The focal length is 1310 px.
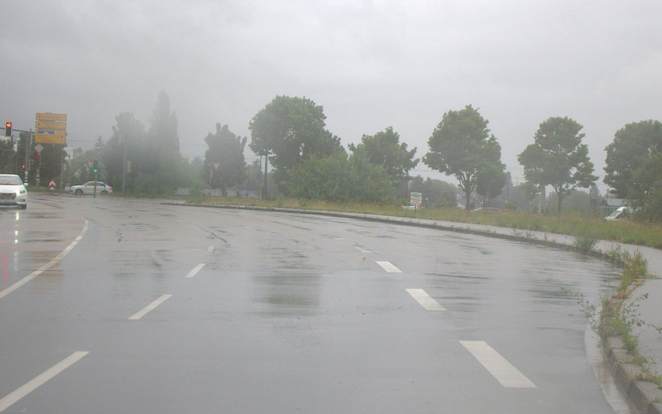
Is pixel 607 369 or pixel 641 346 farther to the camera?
pixel 607 369

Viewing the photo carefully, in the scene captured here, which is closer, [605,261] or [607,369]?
[607,369]

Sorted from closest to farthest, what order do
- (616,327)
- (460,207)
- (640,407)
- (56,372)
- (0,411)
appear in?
(0,411) < (640,407) < (56,372) < (616,327) < (460,207)

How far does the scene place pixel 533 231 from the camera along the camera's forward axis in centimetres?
4133

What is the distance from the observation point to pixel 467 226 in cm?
4755

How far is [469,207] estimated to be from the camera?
5833 centimetres

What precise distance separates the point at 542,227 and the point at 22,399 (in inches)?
1500

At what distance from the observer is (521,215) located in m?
48.6

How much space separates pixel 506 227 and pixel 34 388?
117 ft

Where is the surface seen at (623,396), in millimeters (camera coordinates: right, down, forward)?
(2179, 1402, 9747)

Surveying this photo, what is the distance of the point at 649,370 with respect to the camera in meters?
9.97

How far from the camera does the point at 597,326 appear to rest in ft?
40.6

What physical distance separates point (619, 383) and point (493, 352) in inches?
76.0

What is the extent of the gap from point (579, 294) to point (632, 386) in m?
2.76

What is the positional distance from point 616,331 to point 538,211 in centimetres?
3944

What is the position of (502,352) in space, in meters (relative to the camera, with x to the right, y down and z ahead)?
(1.56, 1.32, 11.87)

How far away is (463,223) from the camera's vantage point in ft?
159

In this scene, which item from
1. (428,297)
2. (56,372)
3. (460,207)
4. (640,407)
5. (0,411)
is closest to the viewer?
(0,411)

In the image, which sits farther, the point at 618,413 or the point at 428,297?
the point at 428,297

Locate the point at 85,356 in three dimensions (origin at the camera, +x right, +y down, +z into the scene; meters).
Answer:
(-2.10, 1.27, 11.16)

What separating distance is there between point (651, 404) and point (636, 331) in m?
3.89

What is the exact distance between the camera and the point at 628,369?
1029 centimetres

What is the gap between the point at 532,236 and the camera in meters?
40.7
